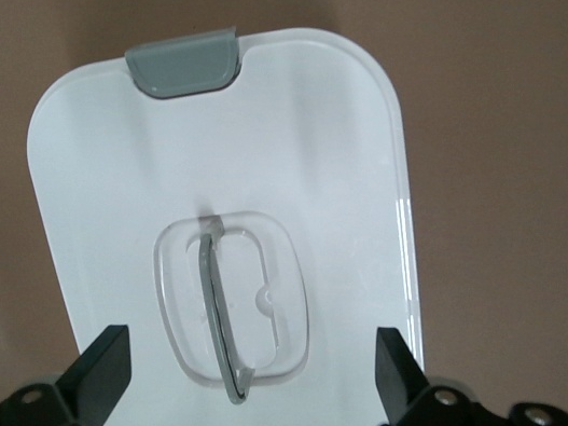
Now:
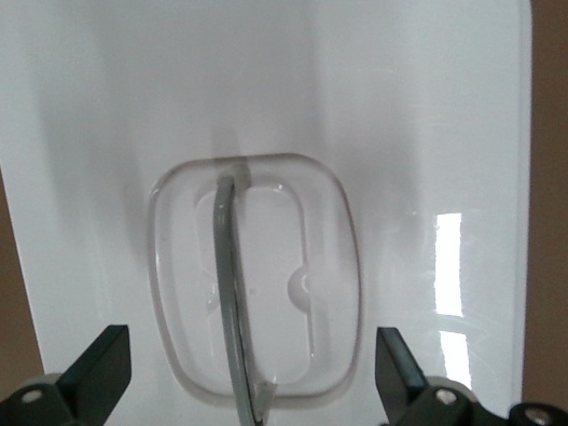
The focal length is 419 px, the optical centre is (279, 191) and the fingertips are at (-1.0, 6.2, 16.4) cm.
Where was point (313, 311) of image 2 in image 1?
[275, 316]
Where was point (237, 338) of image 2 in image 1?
[220, 338]
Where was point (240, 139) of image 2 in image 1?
[214, 204]
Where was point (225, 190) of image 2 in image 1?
[206, 242]
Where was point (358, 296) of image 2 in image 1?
[305, 304]
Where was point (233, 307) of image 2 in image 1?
[216, 316]
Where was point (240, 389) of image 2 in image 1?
[225, 373]
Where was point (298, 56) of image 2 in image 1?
[248, 148]
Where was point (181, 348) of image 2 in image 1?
[184, 349]
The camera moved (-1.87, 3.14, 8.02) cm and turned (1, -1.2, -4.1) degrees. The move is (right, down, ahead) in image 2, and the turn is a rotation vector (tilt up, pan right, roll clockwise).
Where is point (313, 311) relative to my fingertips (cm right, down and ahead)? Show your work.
In image 1: (275, 316)
Lens distortion: small
Corrected for the turn = (275, 316) rotated by (-1, 1.2, 4.1) degrees = (275, 324)
Parallax in x = 275 − 313 = -38 px
Pixels from centre = 275 − 279 = -4 px
Depth = (focal length × move right − pixels from centre × move ahead) ÷ parallax = (419 × (-1.87) − (-4) × 8.02) ÷ (-38) = (-783.53 − (-32.08)) ÷ (-38) = -751.45 ÷ (-38) = 19.8 cm
Right of the camera = (x − centre x) × depth ÷ focal length = (313 − 279) × 19.8 ÷ 419 = 1.6 cm
Down from the camera = (y − centre y) × depth ÷ focal length = (311 − 191) × 19.8 ÷ 419 = 5.7 cm
Offset = (right, down, depth) − fingertips = (1.6, 5.7, 19.8) − (-1.0, 6.2, 16.4) = (2.6, -0.5, 3.4) cm
Between the fingers? no
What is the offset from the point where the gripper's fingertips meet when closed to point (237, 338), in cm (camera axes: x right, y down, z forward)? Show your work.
In image 1: (220, 338)
Lens distortion: small
Corrected for the turn = (220, 338) rotated by (-1, 1.2, 4.1) degrees = (218, 341)
Parallax in x = 218 − 237 = -19 px
Pixels from centre = 218 − 279 = -61 px
Depth = (focal length × move right − pixels from centre × move ahead) ÷ parallax = (419 × (-1.87) − (-61) × 8.02) ÷ (-19) = (-783.53 − (-489.22)) ÷ (-19) = -294.31 ÷ (-19) = 15.5 cm
Right of the camera = (x − centre x) × depth ÷ focal length = (237 − 279) × 15.5 ÷ 419 = -1.6 cm
Down from the camera = (y − centre y) × depth ÷ focal length = (338 − 191) × 15.5 ÷ 419 = 5.4 cm
Offset = (right, down, depth) − fingertips = (-1.6, 5.4, 15.5) − (-1.0, 6.2, 16.4) = (-0.6, -0.8, -0.9) cm
Between the fingers? yes
